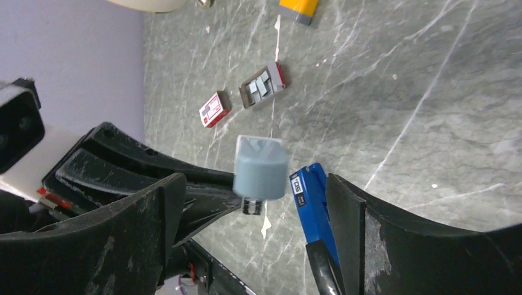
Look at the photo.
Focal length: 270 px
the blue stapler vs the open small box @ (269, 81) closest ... The blue stapler.
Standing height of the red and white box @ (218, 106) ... 0.7 inches.
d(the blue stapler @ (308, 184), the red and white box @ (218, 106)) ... 8.8 inches.
